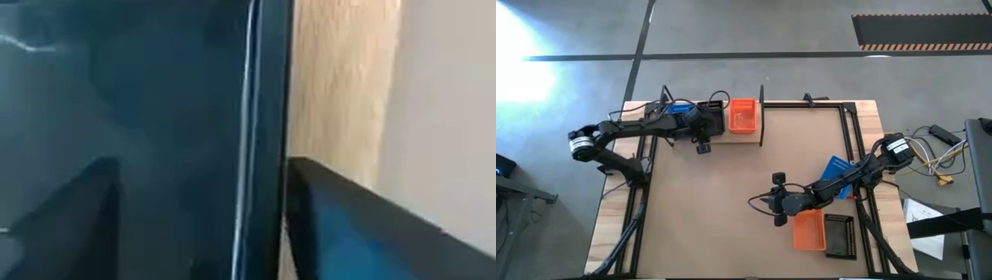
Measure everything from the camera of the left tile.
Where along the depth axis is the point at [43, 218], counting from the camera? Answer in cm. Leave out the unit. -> 7.7
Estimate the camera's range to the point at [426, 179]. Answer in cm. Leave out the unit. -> 19.8
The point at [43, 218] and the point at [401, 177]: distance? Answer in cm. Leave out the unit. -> 14.3
